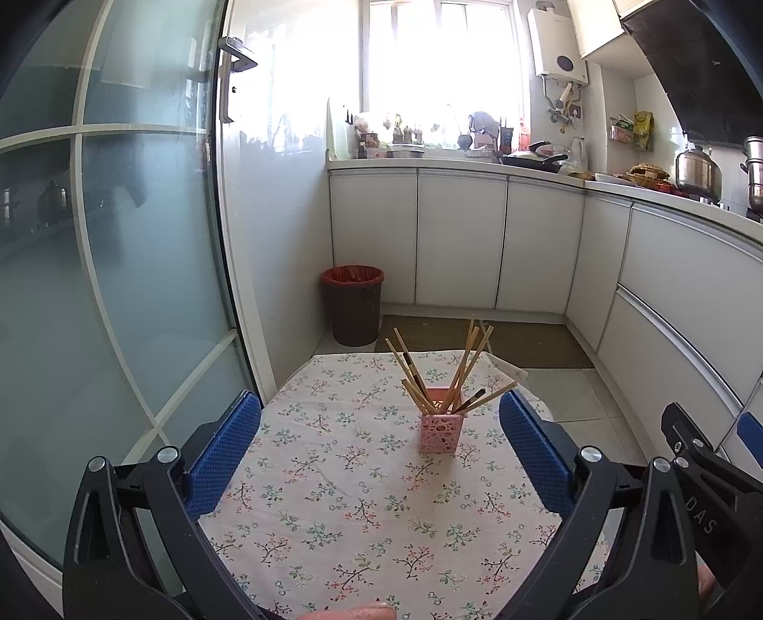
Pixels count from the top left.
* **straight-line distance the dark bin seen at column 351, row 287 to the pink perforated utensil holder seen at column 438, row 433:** 766 millimetres
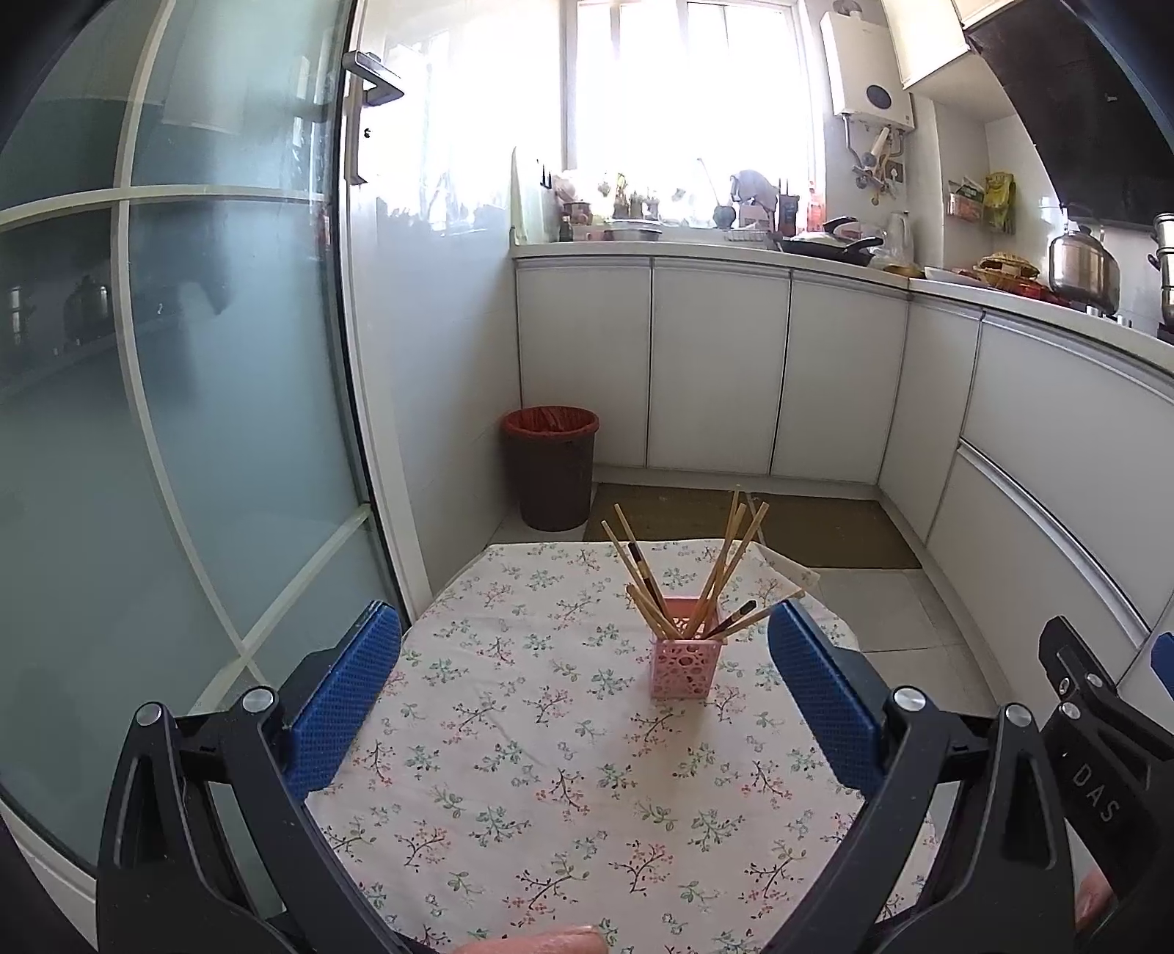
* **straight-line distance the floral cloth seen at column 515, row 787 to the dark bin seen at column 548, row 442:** 859 millimetres
